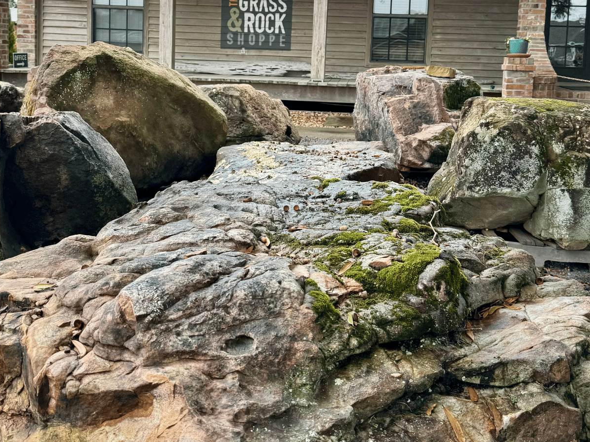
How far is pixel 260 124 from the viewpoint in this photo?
26.0ft

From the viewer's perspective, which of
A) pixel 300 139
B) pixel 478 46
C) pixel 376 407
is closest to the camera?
pixel 376 407

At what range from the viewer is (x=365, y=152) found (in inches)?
234

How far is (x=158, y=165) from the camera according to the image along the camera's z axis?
19.9 ft

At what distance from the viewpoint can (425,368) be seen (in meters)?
2.38

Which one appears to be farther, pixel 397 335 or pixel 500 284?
pixel 500 284

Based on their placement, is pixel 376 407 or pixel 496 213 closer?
pixel 376 407

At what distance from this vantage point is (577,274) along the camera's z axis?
5232 millimetres

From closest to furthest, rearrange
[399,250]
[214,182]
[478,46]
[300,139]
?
[399,250]
[214,182]
[300,139]
[478,46]

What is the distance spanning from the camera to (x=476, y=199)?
5249 mm

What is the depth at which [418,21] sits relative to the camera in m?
14.2

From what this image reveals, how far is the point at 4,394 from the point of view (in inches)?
93.9

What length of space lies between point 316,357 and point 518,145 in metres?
3.37

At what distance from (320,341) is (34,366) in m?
0.97

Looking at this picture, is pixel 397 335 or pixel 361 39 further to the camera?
pixel 361 39

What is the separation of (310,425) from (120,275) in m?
0.94

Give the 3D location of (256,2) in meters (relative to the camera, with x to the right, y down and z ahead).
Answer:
(-0.83, -4.74, 14.47)

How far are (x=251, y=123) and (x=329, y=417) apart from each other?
5950 millimetres

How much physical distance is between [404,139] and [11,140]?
3885 millimetres

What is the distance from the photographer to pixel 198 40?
49.2ft

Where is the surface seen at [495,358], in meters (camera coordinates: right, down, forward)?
(0.74, 0.51, 2.45)

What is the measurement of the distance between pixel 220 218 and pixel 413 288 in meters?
1.16

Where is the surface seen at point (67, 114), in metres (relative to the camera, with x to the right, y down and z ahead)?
(-1.65, -0.77, 4.82)
